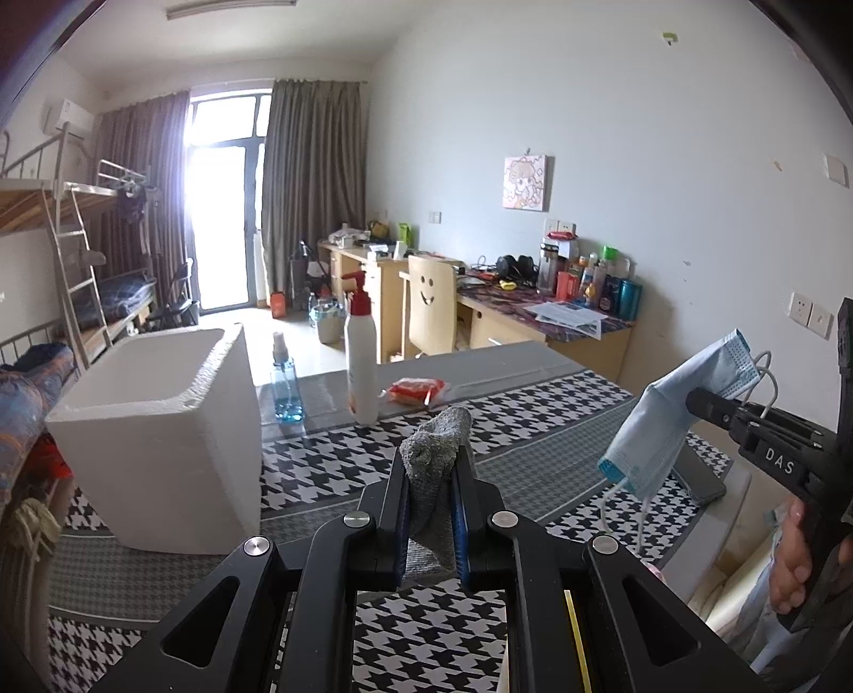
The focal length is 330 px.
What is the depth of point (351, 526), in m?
0.07
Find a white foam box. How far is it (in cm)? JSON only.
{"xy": [160, 427], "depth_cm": 15.5}
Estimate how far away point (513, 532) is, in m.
0.07
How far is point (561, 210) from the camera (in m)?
1.29
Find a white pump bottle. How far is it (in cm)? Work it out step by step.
Location: (360, 363)
Endpoints: (359, 280), (364, 426)
Size in pixels = √((364 − 359)² + (426 − 280)²) = 146 px
Actual size ≈ 18.6 cm
Depth = focal length × actual size / size in pixels = 330 × 18.6 / 146 = 42.0 cm
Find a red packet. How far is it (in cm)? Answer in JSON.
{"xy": [416, 392], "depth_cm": 47.2}
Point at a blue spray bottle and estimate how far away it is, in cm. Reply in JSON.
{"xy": [286, 392], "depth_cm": 40.0}
